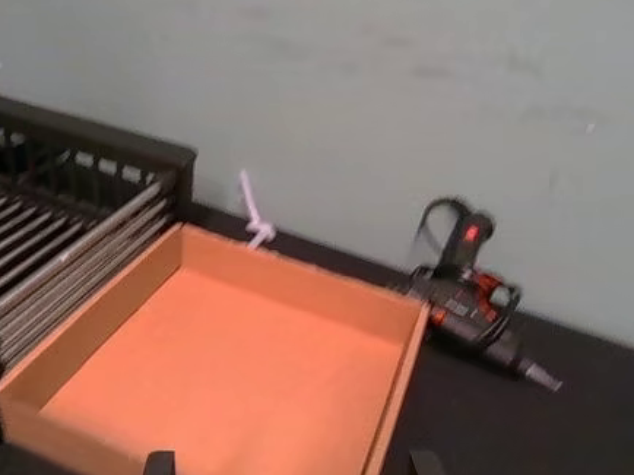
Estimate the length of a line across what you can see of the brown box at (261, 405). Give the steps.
Actual size ≈ 20.0 cm
Opposite edges: (52, 336), (386, 447)
Apparent size = √((386 − 52)² + (447 − 336)²) = 352 px
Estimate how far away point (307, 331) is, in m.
0.42
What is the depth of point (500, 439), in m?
0.36
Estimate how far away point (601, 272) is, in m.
0.44
